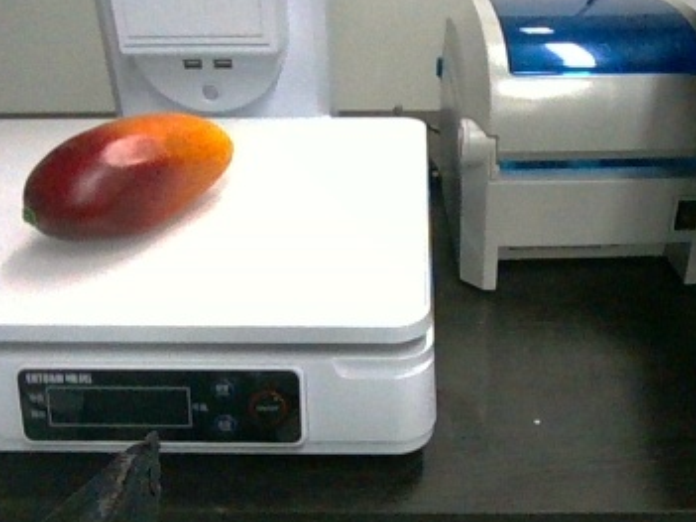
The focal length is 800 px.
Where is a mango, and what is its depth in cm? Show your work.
Pixel: (121, 177)
Endpoints: (25, 189), (228, 164)
Apparent size = sqrt((228 - 25)^2 + (189 - 164)^2) = 205 px
True size ≈ 10.8 cm
Depth = focal length * true size / apparent size = 800 * 10.8 / 205 = 42.1 cm
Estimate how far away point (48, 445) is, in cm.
37.7
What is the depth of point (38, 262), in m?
0.408
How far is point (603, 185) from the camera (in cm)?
51.1
